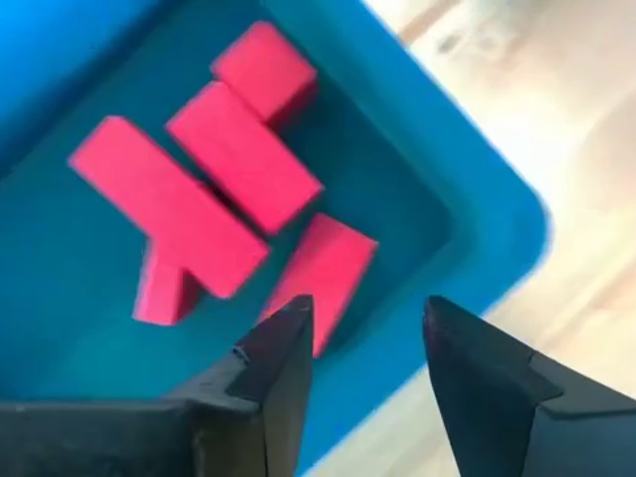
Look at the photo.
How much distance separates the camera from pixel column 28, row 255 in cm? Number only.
21.0
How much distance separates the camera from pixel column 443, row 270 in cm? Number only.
19.9
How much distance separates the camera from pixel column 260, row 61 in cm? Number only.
17.2
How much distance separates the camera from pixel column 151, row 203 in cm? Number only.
16.0
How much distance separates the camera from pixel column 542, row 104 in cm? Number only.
19.8
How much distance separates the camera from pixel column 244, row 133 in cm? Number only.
17.1
